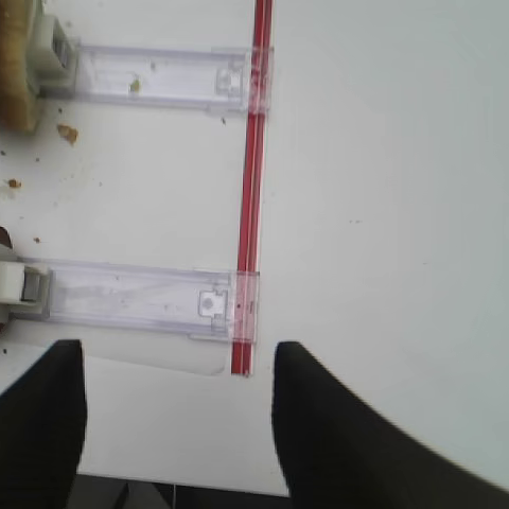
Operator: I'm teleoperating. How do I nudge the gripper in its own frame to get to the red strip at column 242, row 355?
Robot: Right: 35 millimeters, down: 88 millimeters, forward: 138 millimeters.
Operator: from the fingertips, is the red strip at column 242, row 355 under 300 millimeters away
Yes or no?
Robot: Yes.
